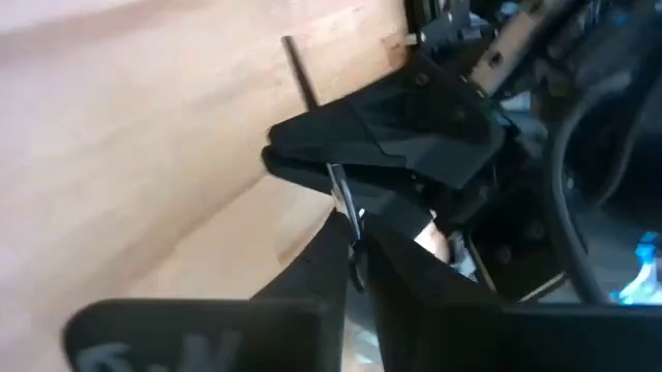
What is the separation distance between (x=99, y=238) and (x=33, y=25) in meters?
0.111

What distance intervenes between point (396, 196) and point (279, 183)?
0.548 feet

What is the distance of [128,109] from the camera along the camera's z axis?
0.196 metres

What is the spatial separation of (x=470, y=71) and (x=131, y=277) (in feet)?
0.716

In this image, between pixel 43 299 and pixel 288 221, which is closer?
pixel 43 299

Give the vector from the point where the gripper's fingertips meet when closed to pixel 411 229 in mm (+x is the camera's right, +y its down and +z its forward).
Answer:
(27, 1, 45)

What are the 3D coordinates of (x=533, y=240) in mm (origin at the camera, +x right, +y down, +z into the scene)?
(88, 23, 143)

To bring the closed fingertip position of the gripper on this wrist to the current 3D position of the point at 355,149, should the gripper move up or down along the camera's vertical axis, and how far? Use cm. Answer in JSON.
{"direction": "up", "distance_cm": 3.2}

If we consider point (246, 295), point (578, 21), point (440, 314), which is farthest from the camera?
point (246, 295)

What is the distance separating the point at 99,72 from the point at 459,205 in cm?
20.3

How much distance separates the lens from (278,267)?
0.994ft

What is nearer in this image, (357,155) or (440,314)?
(440,314)

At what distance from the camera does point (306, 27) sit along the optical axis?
30.5 centimetres

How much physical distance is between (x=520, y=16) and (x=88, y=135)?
0.699 feet

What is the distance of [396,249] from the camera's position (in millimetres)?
79

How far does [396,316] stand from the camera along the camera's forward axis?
7.1 cm

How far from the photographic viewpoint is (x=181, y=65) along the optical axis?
21.8 centimetres

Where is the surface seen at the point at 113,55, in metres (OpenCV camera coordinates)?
(-0.121, -0.075, 0.187)

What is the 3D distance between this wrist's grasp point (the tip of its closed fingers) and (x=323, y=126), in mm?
45

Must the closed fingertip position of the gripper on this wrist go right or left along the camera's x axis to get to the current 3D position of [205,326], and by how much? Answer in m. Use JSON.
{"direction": "left", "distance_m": 0.023}

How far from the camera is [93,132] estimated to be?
18.3 centimetres

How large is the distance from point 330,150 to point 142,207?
148 millimetres

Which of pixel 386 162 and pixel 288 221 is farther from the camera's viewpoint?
pixel 288 221

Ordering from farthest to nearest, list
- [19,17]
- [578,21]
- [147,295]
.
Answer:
[147,295] > [19,17] > [578,21]

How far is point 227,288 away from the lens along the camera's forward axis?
26.0 centimetres

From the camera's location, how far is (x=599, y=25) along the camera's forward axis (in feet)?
0.369

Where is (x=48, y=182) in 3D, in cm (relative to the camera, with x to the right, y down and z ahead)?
(-14.3, -0.3, 16.9)
